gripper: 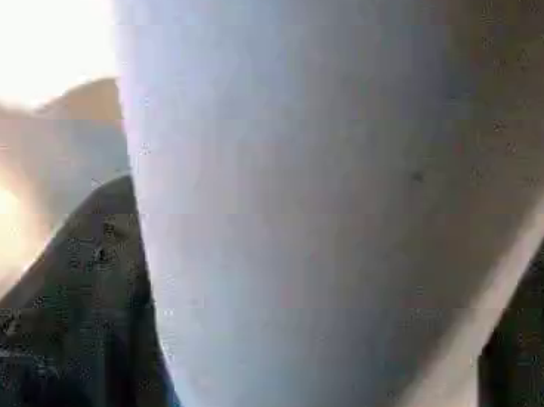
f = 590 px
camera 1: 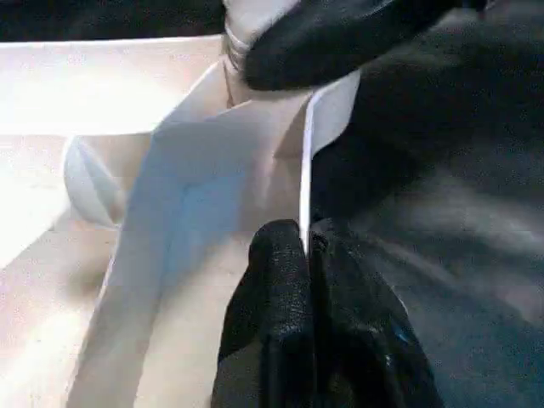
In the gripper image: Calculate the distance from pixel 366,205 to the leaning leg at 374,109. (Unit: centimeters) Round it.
Around 1 cm

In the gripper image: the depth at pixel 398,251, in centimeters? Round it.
Around 5 cm

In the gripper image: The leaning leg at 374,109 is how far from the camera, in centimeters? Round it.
Around 4 cm

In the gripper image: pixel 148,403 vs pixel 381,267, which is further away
Pixel 148,403

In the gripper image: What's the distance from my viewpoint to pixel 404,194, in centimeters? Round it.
Around 5 cm

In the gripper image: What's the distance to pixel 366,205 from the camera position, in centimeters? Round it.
Around 5 cm

